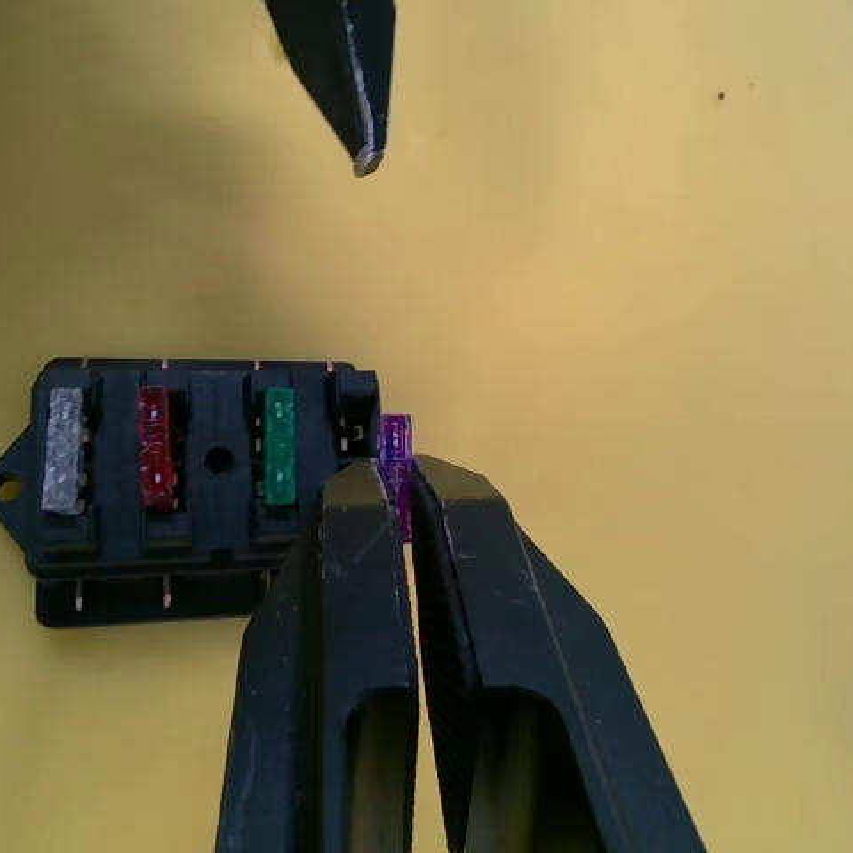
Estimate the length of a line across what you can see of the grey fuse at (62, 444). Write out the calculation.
Actual size ≈ 2.3 cm
Edges: (62, 388), (62, 514)
Apparent size = 514 - 388 = 126 px
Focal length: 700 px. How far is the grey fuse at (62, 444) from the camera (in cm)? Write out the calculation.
Distance from the camera = focal length × actual size / apparent size = 700 × 2.3 / 126 = 12.8 cm
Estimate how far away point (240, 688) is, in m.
0.06
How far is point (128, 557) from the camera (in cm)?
12.7
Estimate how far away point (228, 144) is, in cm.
16.5
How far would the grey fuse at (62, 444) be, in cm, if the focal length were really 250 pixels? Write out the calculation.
Distance from the camera = focal length × actual size / apparent size = 250 × 2.3 / 126 = 4.6 cm
